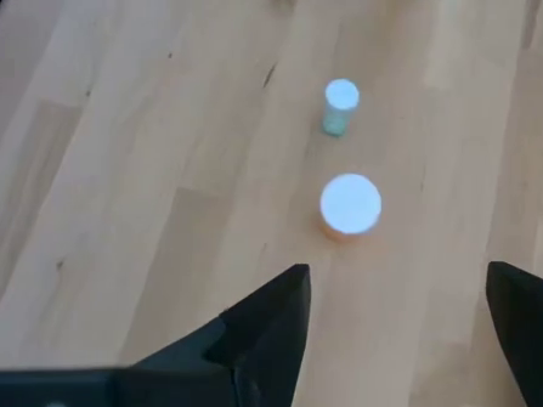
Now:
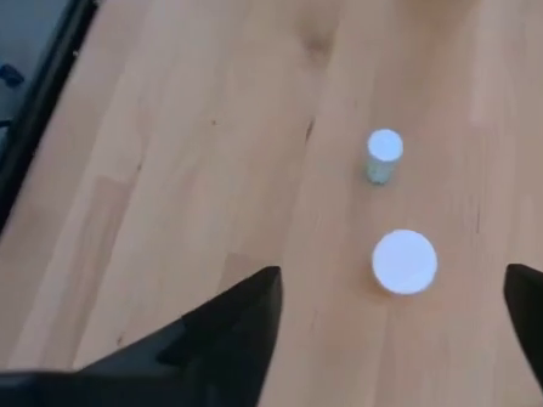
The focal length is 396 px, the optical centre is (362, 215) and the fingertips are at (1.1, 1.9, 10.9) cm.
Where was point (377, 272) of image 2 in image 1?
[324, 211]
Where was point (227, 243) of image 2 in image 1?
[178, 179]
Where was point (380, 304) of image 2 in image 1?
[326, 242]
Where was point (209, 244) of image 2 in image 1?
[159, 179]
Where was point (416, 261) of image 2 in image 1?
[362, 204]
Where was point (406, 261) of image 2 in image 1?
[352, 201]
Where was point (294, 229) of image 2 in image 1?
[248, 168]
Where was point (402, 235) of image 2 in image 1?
[351, 179]
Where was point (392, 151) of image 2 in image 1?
[349, 101]
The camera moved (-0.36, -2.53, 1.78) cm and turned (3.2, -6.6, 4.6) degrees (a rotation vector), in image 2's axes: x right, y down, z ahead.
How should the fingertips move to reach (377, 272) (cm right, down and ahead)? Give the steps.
In image 1: (324, 211)
Lens distortion: small
Without the rotation = (324, 211) rotated by (-3.2, 6.6, -4.6) degrees = (370, 234)
Disparity in y = 234 - 272 = -38 px
Pixels from centre = 234 - 215 = 19 px
Depth = (focal length * move down - pixels from centre * move ahead) / disparity = (396 * (-2.53) - 19 * 1.78) / (-38) = (-1001.88 - 33.82) / (-38) = -1035.7 / (-38) = 27.3 cm
Right of the camera = (x - centre x) * depth / focal length = (377 - 362) * 27.3 / 396 = 1.0 cm
Down from the camera = (y - centre y) * depth / focal length = (272 - 215) * 27.3 / 396 = 3.9 cm
Offset = (right, down, depth) - fingertips = (1.0, 3.9, 27.3) - (1.1, 1.9, 10.9) = (-0.1, 2.0, 16.4) cm
Between the fingers? no
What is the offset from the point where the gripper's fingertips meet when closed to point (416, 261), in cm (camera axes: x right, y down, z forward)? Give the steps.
In image 1: (362, 204)
Lens distortion: small
Without the rotation = (362, 204) rotated by (-3.2, 6.6, -4.6) degrees = (408, 224)
Disparity in y = 224 - 261 = -37 px
Pixels from centre = 224 - 215 = 9 px
Depth = (focal length * move down - pixels from centre * move ahead) / disparity = (396 * (-2.53) - 9 * 1.78) / (-37) = (-1001.88 - 16.02) / (-37) = -1017.9 / (-37) = 27.5 cm
Right of the camera = (x - centre x) * depth / focal length = (416 - 362) * 27.5 / 396 = 3.8 cm
Down from the camera = (y - centre y) * depth / focal length = (261 - 215) * 27.5 / 396 = 3.2 cm
Offset = (right, down, depth) - fingertips = (3.8, 3.2, 27.5) - (1.1, 1.9, 10.9) = (2.7, 1.3, 16.6) cm
Between the fingers? no
